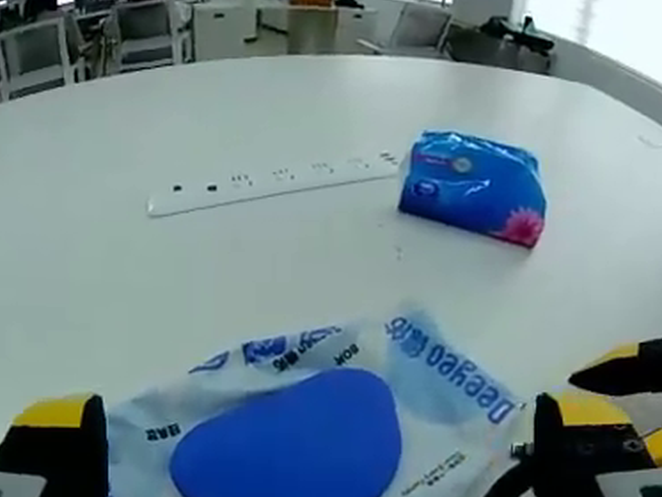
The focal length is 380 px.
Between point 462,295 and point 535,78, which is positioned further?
point 535,78

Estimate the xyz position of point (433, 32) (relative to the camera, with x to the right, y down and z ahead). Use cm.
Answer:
(74.0, -152.7, 228.8)

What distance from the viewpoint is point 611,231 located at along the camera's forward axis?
1.171ft

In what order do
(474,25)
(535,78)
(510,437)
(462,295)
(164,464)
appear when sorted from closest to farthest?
(164,464), (510,437), (462,295), (535,78), (474,25)

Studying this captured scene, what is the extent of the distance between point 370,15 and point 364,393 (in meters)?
3.564

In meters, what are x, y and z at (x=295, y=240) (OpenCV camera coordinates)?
(-0.028, -0.006, 0.294)

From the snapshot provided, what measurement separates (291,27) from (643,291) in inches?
147.33

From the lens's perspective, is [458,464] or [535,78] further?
[535,78]

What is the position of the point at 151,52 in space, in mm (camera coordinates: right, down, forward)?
(-1342, -1440, 2287)

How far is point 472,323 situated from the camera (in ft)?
0.790

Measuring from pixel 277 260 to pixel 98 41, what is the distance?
3.371 metres

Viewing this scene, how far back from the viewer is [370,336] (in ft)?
0.689

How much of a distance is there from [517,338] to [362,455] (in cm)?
14.3

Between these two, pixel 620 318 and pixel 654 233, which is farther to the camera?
pixel 654 233

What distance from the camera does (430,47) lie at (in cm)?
236.2

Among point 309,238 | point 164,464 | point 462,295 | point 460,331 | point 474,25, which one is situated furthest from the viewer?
point 474,25

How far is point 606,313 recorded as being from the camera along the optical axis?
254 mm

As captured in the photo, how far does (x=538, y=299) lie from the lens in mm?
264

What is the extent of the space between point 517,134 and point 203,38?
9.946 feet

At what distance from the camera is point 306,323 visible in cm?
23.1

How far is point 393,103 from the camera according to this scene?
23.23 inches

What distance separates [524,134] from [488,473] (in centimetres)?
57.5

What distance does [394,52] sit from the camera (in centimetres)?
229.7
